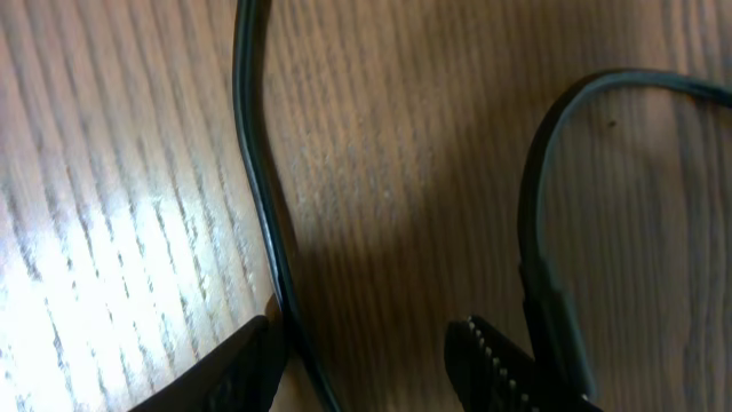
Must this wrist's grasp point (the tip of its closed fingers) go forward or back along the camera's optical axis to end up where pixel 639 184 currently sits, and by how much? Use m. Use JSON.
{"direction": "forward", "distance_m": 0.019}

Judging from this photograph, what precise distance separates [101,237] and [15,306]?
0.085 ft

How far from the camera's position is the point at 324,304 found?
0.102 meters

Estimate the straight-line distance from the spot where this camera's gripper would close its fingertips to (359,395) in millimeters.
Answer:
23

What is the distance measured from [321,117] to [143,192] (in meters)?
0.049

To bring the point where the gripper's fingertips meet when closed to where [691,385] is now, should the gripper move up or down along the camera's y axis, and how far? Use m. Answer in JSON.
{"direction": "down", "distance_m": 0.027}

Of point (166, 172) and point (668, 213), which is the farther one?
point (668, 213)

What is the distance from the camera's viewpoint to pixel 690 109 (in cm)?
11.4

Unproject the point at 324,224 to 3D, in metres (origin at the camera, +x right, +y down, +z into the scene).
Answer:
(-0.012, 0.005, 0.100)

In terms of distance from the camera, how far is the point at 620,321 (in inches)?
4.63

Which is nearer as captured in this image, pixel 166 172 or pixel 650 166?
pixel 166 172

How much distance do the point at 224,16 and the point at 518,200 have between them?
9.3 cm

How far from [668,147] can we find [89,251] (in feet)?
0.548

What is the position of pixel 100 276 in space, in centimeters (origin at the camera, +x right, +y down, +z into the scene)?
(-6.8, 1.8, 9.2)

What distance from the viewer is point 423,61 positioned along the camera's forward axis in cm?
10.1

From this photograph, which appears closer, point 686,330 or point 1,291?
point 1,291

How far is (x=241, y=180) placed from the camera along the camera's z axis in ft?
0.314

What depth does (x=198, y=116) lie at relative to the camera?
0.304 ft

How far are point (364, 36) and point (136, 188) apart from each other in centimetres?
7.0

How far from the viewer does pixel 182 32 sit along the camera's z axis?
9.1 centimetres

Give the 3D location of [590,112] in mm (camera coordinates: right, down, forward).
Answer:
(66, -28, 109)

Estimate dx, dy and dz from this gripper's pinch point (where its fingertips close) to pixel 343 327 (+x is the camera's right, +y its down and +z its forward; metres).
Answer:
(-0.006, 0.000, 0.008)

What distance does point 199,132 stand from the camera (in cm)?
9.3

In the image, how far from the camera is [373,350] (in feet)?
0.346
